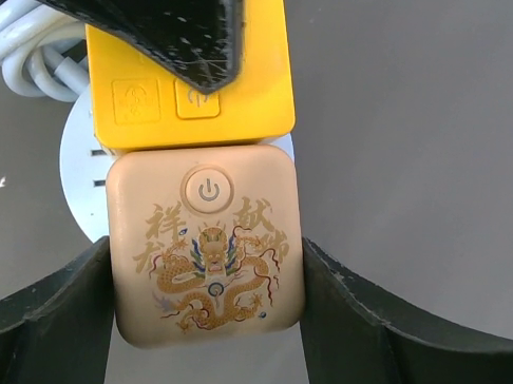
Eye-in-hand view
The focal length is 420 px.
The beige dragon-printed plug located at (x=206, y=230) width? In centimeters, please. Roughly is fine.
The beige dragon-printed plug located at (x=206, y=230) is roughly 6 cm across.
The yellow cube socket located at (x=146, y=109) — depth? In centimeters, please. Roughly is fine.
The yellow cube socket located at (x=146, y=109) is at a depth of 12 cm.
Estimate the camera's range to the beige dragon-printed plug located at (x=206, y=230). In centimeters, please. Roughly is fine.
The camera sees the beige dragon-printed plug located at (x=206, y=230) at a depth of 12 cm.
